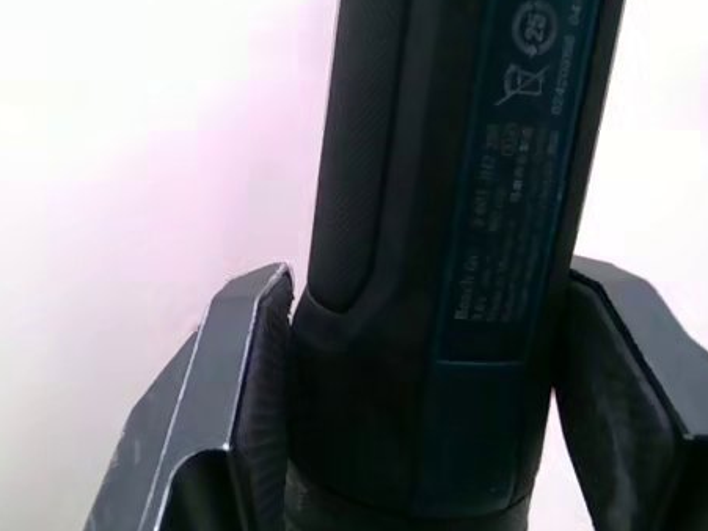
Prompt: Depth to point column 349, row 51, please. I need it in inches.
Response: I'd estimate 2.7 in.

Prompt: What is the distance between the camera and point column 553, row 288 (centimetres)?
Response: 7.3 cm.

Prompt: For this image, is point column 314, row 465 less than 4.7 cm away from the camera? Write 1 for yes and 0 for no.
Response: 0

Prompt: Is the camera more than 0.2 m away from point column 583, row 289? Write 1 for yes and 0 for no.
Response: 0

